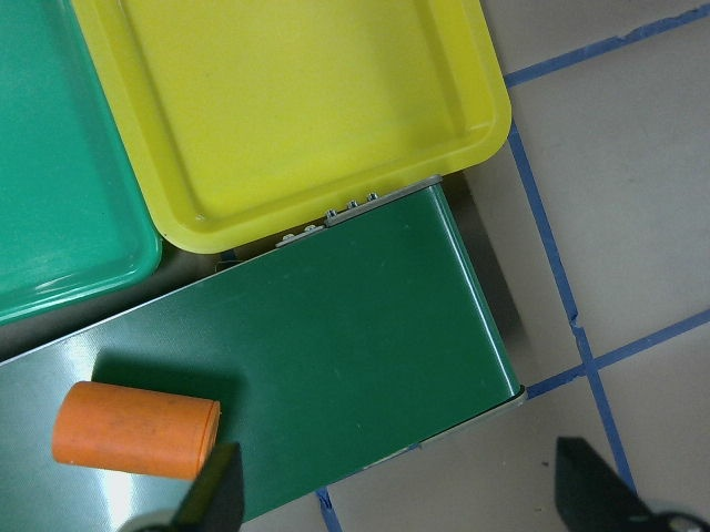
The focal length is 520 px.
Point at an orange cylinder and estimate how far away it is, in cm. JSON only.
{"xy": [109, 427], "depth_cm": 29.2}
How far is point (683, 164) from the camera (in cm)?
42.3
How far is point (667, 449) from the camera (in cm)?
43.6
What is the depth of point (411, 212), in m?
0.328
